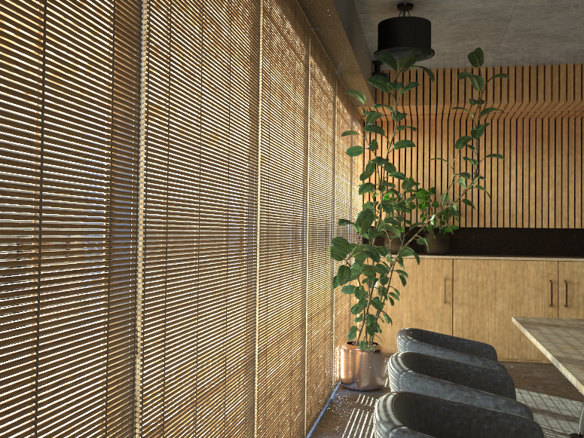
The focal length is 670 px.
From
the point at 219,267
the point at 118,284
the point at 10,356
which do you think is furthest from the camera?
the point at 219,267

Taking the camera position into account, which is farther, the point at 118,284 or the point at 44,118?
the point at 118,284

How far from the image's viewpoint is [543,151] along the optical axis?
28.5 ft

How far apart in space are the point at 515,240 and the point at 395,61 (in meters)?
4.27

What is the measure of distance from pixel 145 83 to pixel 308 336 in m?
3.24

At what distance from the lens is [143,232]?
2.07 metres

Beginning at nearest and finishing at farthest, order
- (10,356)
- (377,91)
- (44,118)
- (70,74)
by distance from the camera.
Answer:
1. (10,356)
2. (44,118)
3. (70,74)
4. (377,91)

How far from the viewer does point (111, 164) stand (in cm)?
186

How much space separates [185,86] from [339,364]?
4.84 meters

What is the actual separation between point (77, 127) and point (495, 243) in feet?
26.3

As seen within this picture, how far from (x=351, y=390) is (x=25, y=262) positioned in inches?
215

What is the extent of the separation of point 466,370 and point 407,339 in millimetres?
503

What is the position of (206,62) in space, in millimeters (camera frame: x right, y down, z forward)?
(-338, -622, 2647)

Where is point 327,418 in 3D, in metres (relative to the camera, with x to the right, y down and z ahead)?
(0.29, 1.66, 5.56)

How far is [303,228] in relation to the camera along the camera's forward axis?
4.74 meters

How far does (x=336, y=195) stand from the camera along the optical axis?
645 cm

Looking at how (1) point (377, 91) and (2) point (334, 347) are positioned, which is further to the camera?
(1) point (377, 91)

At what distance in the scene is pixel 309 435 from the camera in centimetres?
510

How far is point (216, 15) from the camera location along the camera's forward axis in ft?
9.06

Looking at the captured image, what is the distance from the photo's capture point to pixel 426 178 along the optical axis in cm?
897

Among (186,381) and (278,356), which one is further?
(278,356)

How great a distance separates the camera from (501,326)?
816 cm

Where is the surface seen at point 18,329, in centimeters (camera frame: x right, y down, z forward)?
(-59, 24, 145)
